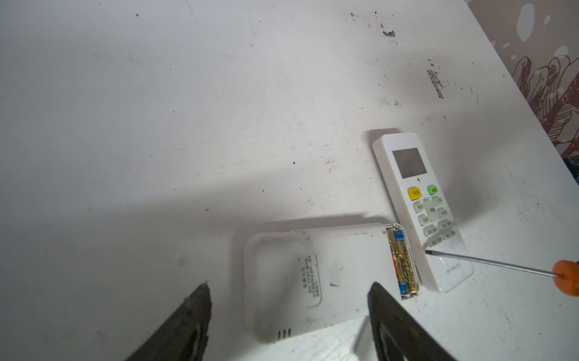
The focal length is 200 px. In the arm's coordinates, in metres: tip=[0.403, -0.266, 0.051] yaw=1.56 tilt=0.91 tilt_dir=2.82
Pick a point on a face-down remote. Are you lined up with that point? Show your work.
Face-down remote: at (313, 266)
Spot straight below the gripper: (271, 288)
Offset right in the picture: about 0.026 m
Offset up in the picture: about 0.011 m
Picture right, in the arm's axes = (cos(yaw), sin(yaw)) = (cos(1.56), sin(1.56)) = (0.011, 1.000)
Picture up, in the arm's axes = (-sin(yaw), cos(yaw)) = (-1.000, 0.011)
Move = offset right * picture right + offset up * picture up = 0.026 * (0.011, 1.000) + 0.011 * (-1.000, 0.011) = (-0.011, 0.026) m
New position = tip + move = (0.403, -0.266) + (-0.011, 0.026) = (0.392, -0.240) m
Distance to move = sqrt((-0.011)^2 + 0.026^2) = 0.028 m
Lined up (within 0.02 m)? 0.028 >= 0.02, so no
